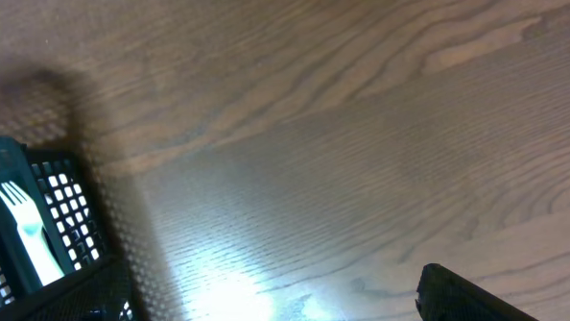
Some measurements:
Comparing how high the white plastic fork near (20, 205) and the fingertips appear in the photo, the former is higher.
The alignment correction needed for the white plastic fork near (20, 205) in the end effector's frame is 24.2cm left and 8.2cm down.
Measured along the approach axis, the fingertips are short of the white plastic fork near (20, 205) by 18.2cm.
